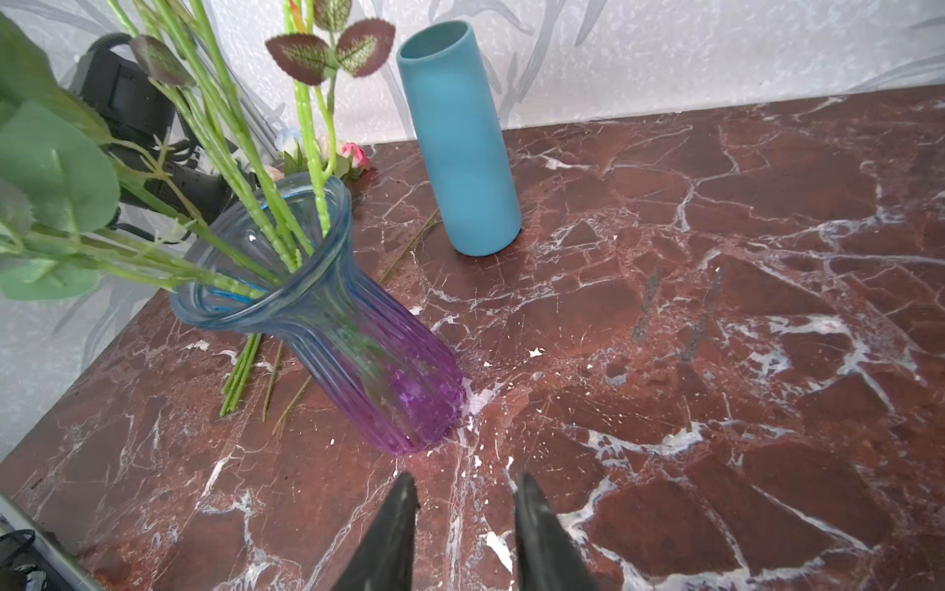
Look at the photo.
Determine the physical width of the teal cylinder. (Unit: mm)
approx. 83 millimeters

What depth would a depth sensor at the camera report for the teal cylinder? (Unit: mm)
approx. 317 millimeters

